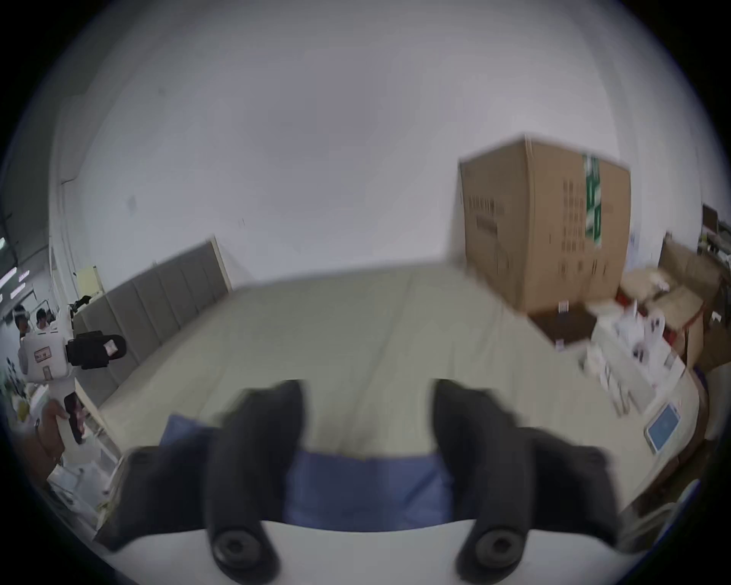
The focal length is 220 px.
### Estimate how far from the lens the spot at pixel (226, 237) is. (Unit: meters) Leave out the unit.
1.191

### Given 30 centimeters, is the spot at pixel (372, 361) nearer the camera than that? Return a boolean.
False

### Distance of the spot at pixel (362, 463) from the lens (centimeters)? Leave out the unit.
27.8

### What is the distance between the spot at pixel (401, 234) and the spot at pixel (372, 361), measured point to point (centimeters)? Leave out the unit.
77.3

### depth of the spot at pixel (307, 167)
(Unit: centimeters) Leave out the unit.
98.2

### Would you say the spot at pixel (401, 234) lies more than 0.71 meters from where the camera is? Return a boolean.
True

